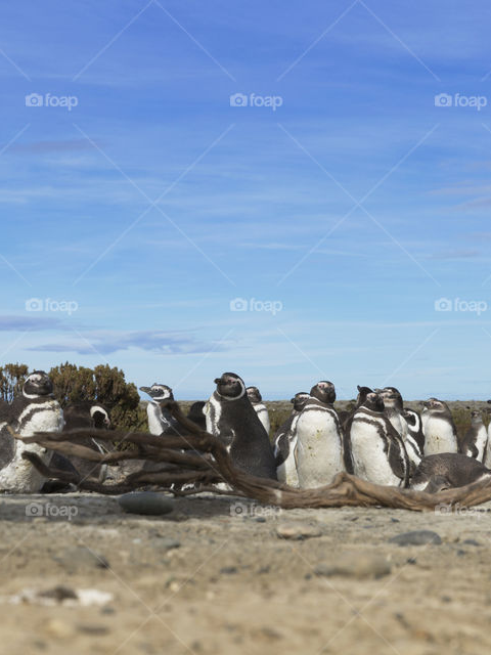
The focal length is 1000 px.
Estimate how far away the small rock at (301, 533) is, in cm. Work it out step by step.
Edges: (274, 532), (321, 532)
True size ≈ 32.4 cm
Size in the image = 321 - 274 = 47 px
Depth = focal length × true size / size in the image = 1000 × 32.4 / 47 = 689.4 cm
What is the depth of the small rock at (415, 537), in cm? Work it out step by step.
Edges: (389, 540), (441, 537)
True size ≈ 35.2 cm
Size in the image = √((441 - 389)² + (540 - 537)²) = 52 px
Depth = focal length × true size / size in the image = 1000 × 35.2 / 52 = 676.9 cm
